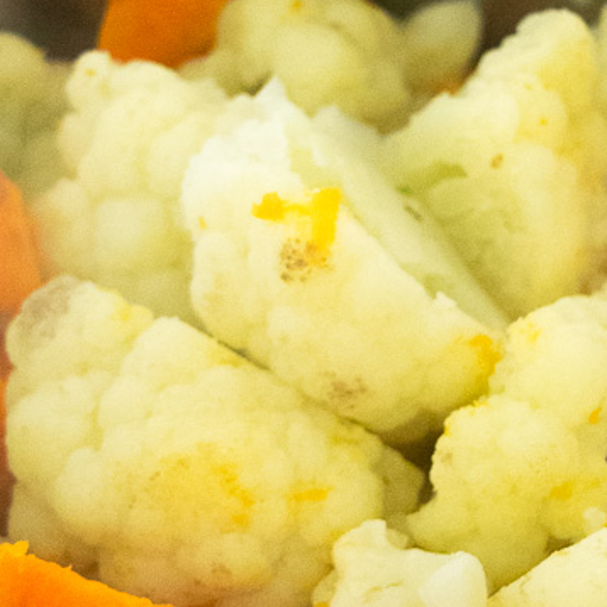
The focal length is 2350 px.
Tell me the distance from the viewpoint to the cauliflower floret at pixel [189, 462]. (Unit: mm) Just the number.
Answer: 345
